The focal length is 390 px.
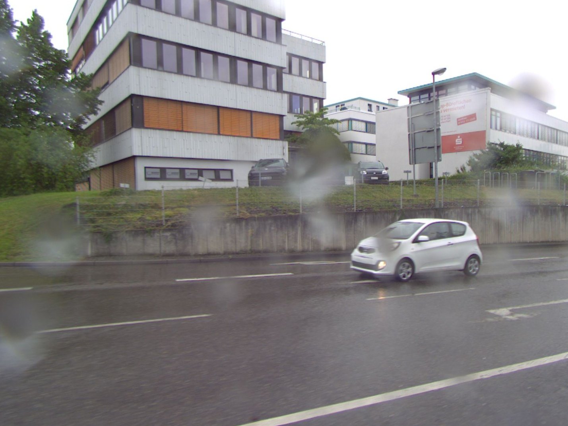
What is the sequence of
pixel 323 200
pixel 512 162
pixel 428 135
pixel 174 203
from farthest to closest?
pixel 512 162
pixel 428 135
pixel 323 200
pixel 174 203

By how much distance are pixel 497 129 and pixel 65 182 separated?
40581 mm

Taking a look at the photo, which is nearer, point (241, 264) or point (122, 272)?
point (122, 272)

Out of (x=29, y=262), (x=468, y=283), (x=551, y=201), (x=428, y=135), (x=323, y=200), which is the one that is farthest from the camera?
(x=551, y=201)

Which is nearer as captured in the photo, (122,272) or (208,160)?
(122,272)

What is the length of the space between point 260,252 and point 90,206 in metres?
5.86

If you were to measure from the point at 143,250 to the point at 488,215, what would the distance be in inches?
644

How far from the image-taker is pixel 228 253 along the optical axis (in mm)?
12992

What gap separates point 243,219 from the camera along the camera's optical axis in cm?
1377

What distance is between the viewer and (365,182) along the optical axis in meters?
19.4

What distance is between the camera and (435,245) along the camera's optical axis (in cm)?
982

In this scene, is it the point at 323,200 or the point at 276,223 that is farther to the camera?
the point at 323,200

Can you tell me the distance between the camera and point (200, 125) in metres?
23.7

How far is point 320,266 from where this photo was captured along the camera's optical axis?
49.5 ft

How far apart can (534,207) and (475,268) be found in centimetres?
1391

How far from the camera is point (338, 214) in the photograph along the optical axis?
1545 cm

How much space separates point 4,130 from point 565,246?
29239 millimetres

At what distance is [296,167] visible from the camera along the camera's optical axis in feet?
106

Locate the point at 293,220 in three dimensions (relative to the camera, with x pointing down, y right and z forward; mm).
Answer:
(264, 378, 14611)

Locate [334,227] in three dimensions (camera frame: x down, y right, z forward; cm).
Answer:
(54, 200, 1541)

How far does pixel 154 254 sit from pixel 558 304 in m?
10.6

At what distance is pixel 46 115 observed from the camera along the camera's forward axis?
20.6 metres

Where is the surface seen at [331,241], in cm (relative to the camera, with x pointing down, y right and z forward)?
(107, 187, 1533)
